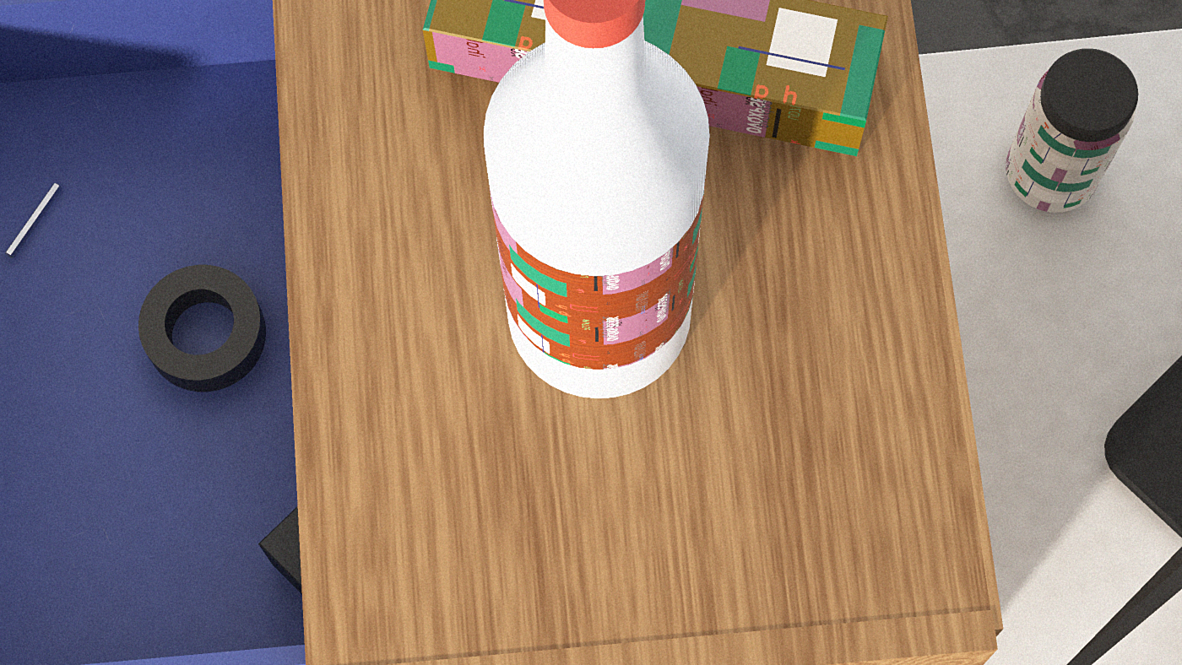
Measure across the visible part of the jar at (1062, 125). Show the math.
True span ≈ 6.1 cm
Edges: (1027, 108), (1116, 152)
Apparent span = sqrt((1116 - 1027)^2 + (152 - 108)^2) = 99 px
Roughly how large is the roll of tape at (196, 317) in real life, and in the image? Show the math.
True span ≈ 5.9 cm
Edges: (174, 272), (230, 385)
Apparent span = sqrt((230 - 174)^2 + (385 - 272)^2) = 126 px
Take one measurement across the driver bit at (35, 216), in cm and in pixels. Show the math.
True span ≈ 4.1 cm
Edges: (8, 256), (58, 185)
Apparent span = sqrt((58 - 8)^2 + (256 - 185)^2) = 87 px
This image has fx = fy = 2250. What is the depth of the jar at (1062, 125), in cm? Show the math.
Depth = focal length * true span / apparent span = 2250 * 6.1 / 99 = 138.6 cm
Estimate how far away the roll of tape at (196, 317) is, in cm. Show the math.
Depth = focal length * true span / apparent span = 2250 * 5.9 / 126 = 105.4 cm
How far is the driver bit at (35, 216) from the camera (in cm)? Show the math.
Depth = focal length * true span / apparent span = 2250 * 4.1 / 87 = 106.0 cm
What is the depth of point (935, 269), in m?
0.938
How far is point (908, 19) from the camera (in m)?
0.973
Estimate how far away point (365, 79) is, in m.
0.967
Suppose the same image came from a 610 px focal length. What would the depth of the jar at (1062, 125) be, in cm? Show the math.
Depth = focal length * true span / apparent span = 610 * 6.1 / 99 = 37.6 cm
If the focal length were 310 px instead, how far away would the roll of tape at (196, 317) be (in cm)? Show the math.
Depth = focal length * true span / apparent span = 310 * 5.9 / 126 = 14.5 cm
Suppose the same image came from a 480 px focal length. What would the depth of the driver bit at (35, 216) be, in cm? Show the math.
Depth = focal length * true span / apparent span = 480 * 4.1 / 87 = 22.6 cm
